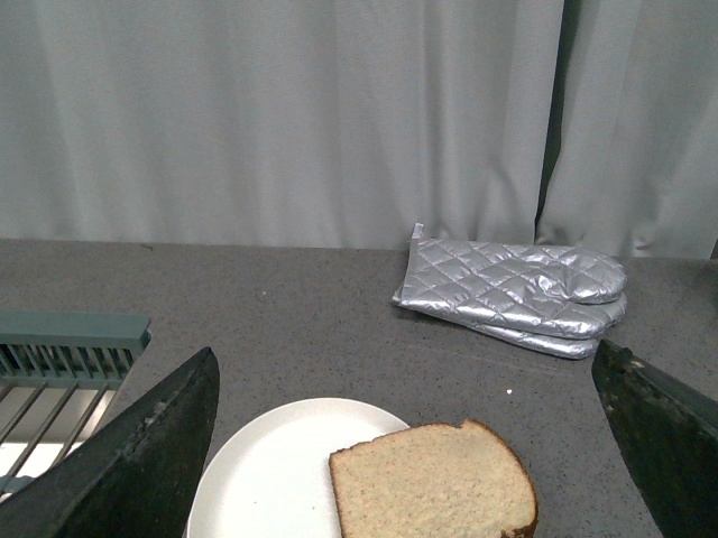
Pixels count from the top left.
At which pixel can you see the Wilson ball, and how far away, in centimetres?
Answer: This photo doesn't show any Wilson ball.
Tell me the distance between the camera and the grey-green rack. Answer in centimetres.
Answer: 49.6 centimeters
